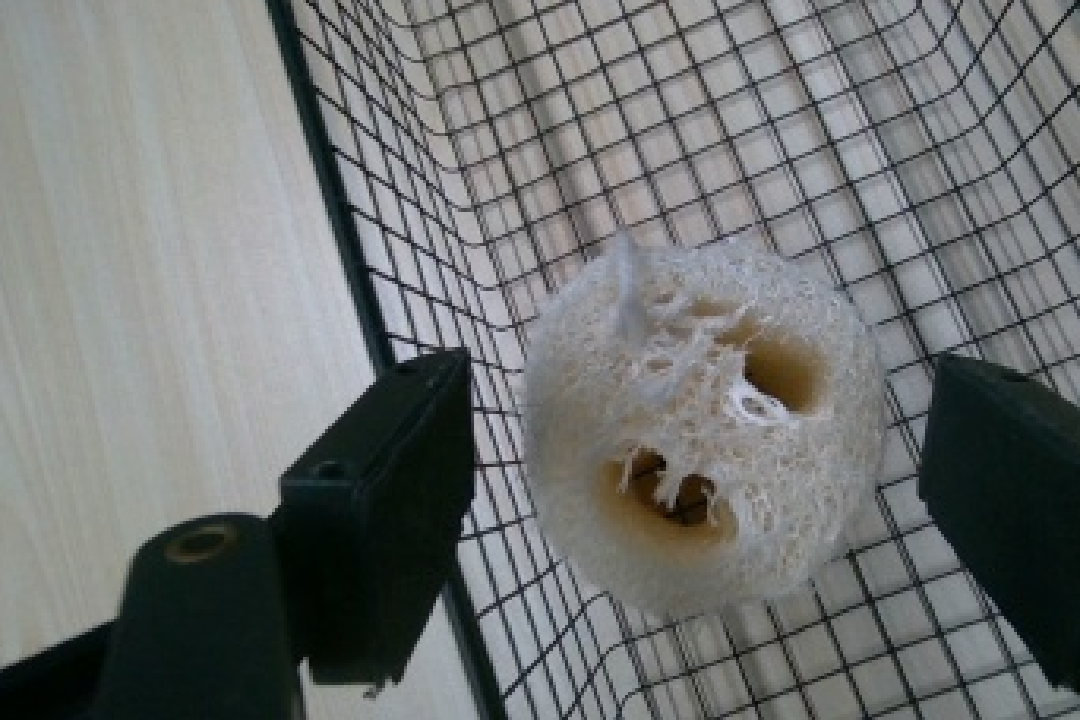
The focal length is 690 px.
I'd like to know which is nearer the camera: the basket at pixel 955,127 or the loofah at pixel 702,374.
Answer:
the loofah
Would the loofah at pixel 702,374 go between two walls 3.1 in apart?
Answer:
yes
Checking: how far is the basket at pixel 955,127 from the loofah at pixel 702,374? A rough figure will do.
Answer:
0.15 m
